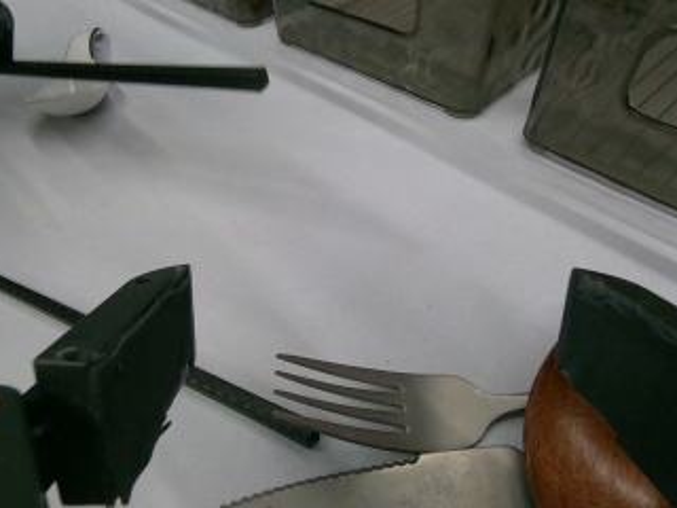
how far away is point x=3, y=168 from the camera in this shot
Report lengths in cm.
23.1
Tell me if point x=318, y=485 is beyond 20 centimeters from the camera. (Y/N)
N
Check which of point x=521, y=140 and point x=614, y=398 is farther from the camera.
point x=521, y=140
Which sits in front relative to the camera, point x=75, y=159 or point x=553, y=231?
point x=553, y=231
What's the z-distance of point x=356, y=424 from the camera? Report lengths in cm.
13.4
